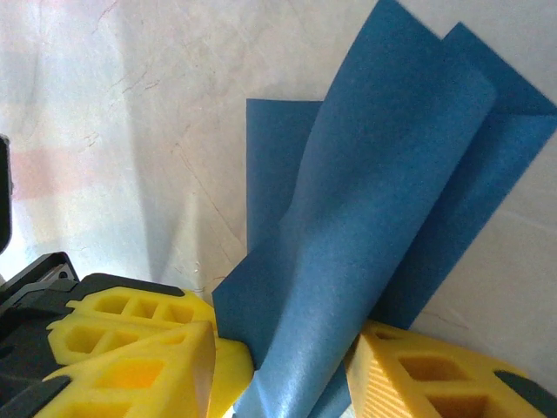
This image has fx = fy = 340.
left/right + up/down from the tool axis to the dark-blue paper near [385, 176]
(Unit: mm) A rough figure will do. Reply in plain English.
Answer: Move 19 millimetres right and 50 millimetres up to align with the dark-blue paper near [385, 176].
